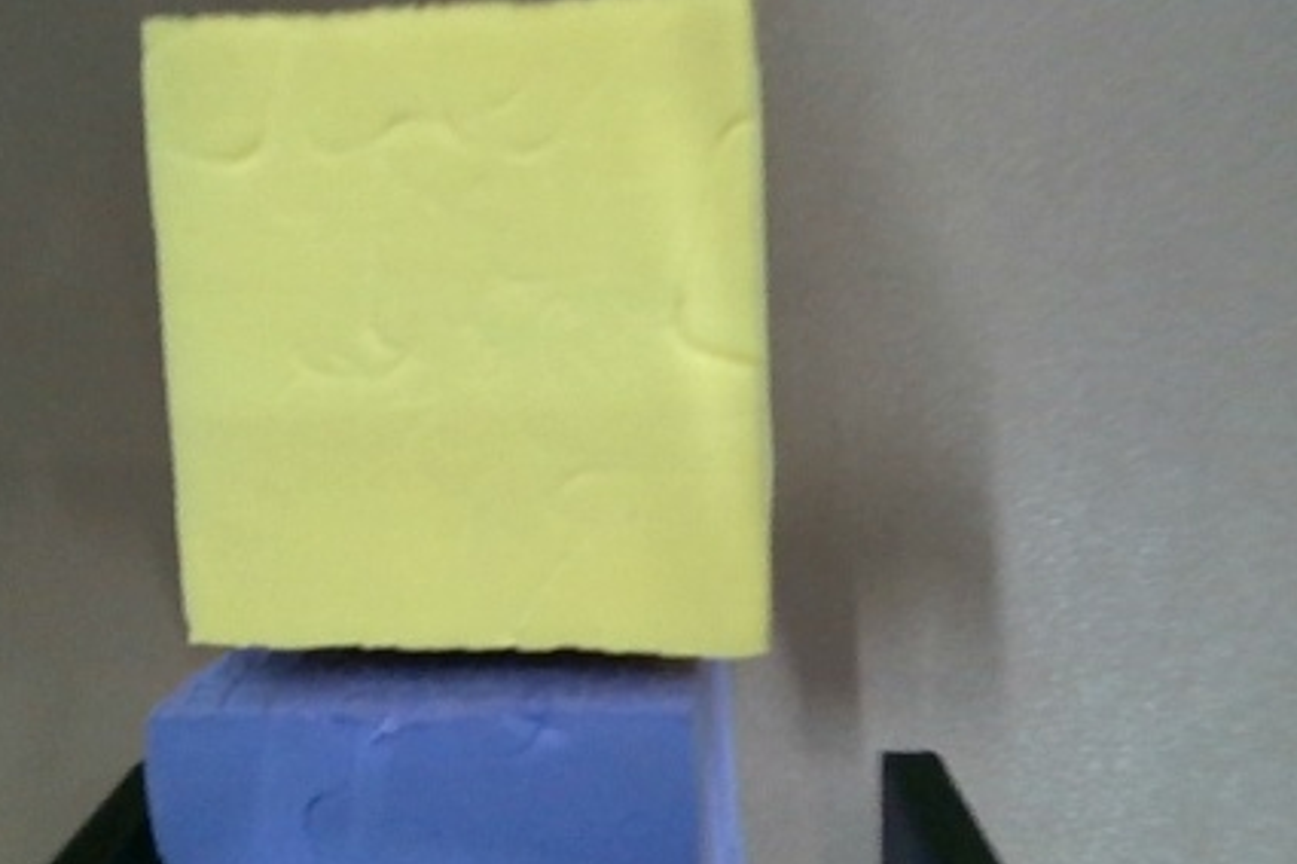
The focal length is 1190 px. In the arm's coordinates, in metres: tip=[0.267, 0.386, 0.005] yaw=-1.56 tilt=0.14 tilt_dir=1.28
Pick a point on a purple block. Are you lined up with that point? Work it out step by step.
Purple block: pixel (437, 859)
Spot straight below the gripper: (542, 773)
Error right in the image: about -0.002 m
Error up in the image: about 0.012 m (measured in the arm's xy plane; from this camera angle, the point appears below the landing spot)
Image right, in the arm's axes = (cos(yaw), sin(yaw)) = (cos(-1.56), sin(-1.56)) = (0.011, -1.000)
Image up, in the arm's axes = (-sin(yaw), cos(yaw)) = (1.000, 0.011)
Move = error right * image right + error up * image up = -0.002 * (0.011, -1.000) + 0.012 * (1.000, 0.011) = (0.012, 0.002) m
Target = tip + move = (0.267, 0.386) + (0.012, 0.002) = (0.279, 0.388) m
Length of the move = sqrt(0.012^2 + 0.002^2) = 0.012 m
Lined up (within 0.02 m)? 0.012 < 0.02, so yes
